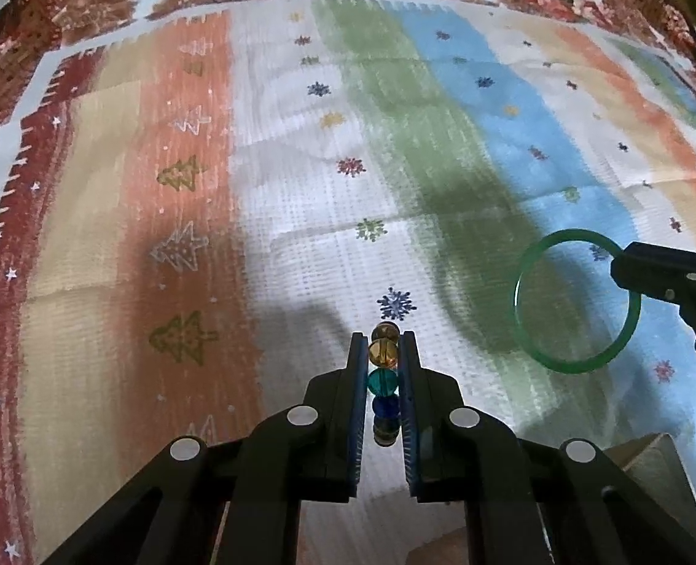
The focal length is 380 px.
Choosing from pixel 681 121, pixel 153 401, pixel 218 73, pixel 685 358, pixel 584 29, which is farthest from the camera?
pixel 584 29

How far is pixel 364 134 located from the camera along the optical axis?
30.6 centimetres

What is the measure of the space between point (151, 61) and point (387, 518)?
0.495 metres

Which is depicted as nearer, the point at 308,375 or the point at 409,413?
the point at 409,413

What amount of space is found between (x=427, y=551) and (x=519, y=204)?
26.4 cm

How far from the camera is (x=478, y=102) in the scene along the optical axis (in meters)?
0.346

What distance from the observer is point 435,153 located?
0.994ft

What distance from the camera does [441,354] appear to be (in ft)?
0.728

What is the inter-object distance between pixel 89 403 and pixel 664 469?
0.334 metres

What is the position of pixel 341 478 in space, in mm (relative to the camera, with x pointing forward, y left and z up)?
(67, 2, -38)

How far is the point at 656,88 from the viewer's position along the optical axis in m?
0.461

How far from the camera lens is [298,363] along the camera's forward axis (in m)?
0.213

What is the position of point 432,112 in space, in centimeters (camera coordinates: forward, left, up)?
(33.0, -7.9, 16.3)

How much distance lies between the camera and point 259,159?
283 mm

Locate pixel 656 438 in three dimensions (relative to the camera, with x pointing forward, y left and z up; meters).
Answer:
(0.136, -0.157, -0.087)

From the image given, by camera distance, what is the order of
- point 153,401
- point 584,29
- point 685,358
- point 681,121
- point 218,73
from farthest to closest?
point 584,29 > point 681,121 > point 218,73 > point 685,358 > point 153,401

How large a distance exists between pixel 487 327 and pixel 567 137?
25.6 centimetres

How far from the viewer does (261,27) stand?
0.388 m

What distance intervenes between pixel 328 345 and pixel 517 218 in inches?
7.11

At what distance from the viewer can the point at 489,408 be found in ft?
0.680

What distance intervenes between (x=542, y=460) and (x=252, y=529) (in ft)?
0.192

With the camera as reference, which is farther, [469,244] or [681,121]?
[681,121]

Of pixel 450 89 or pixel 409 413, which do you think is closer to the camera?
pixel 409 413
